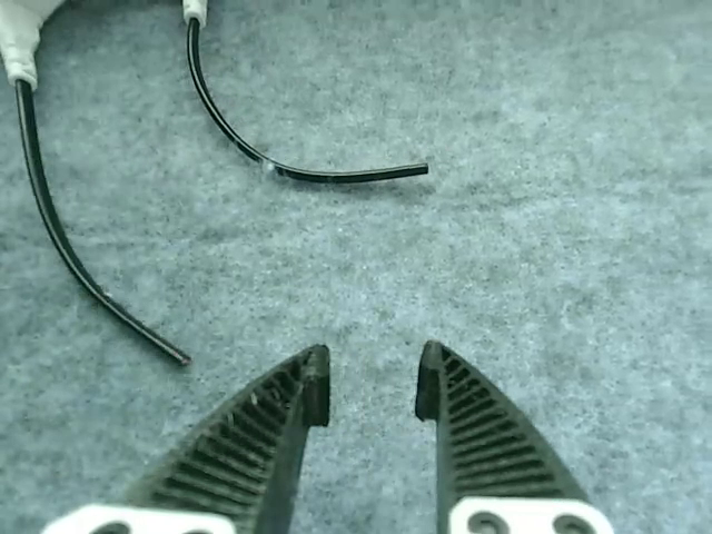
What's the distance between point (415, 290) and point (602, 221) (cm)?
About 6.9 centimeters

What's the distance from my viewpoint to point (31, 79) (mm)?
About 187 millimeters

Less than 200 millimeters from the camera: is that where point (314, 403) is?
Yes

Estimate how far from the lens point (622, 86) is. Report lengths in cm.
About 19.4 centimeters

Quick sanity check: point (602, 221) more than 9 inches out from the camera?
No

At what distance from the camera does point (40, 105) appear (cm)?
About 19.8 centimeters

